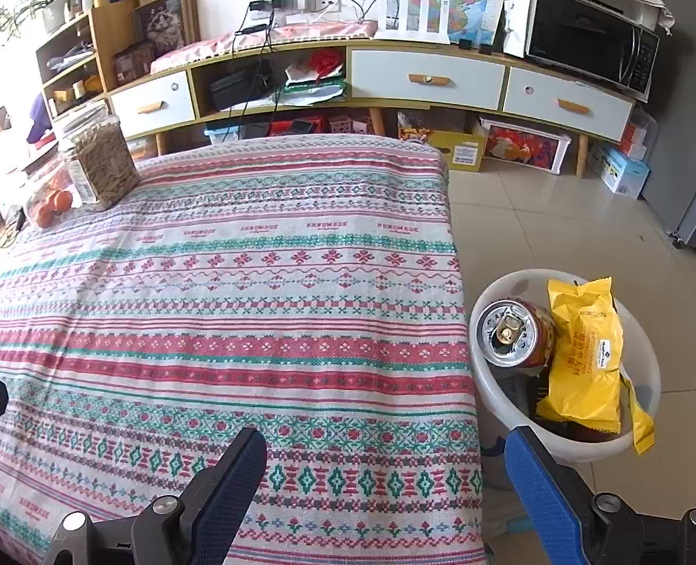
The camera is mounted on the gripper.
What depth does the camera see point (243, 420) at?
21.0 cm.
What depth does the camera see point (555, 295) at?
25.7 cm.
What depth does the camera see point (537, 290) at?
31.2 cm.
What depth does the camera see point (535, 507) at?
7.2 cm.
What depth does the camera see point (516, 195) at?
100.3 cm.
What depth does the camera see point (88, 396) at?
22.7 cm.
